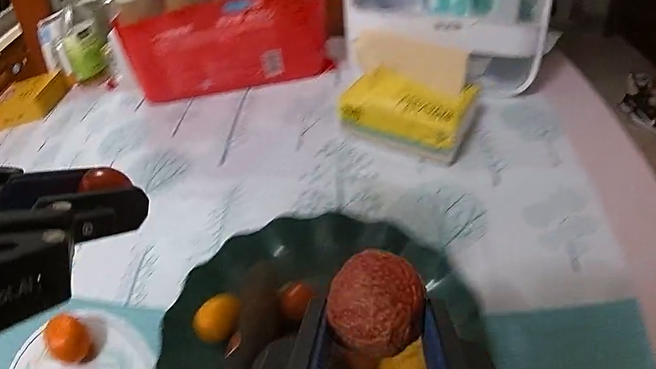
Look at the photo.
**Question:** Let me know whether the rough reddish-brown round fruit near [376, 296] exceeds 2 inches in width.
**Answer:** No

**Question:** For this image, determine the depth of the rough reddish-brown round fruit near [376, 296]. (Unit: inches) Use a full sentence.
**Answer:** From where the picture was taken, the rough reddish-brown round fruit near [376, 296] is about 4.1 inches away.

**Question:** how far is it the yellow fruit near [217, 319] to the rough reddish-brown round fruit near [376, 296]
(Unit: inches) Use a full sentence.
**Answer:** The vector from the yellow fruit near [217, 319] to the rough reddish-brown round fruit near [376, 296] has a length of 8.1 inches.

